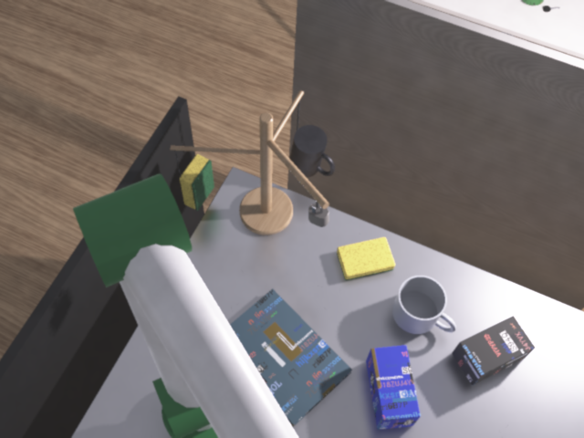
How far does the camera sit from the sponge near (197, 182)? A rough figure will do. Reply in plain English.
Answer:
About 5 ft.
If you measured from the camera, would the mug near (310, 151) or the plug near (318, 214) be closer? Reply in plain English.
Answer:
The plug is closest.
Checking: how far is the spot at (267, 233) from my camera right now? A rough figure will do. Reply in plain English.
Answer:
5 ft.
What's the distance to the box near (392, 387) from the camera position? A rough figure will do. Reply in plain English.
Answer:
Approximately 4 ft.
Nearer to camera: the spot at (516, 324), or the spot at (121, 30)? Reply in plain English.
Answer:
The closer one is the spot at (516, 324).
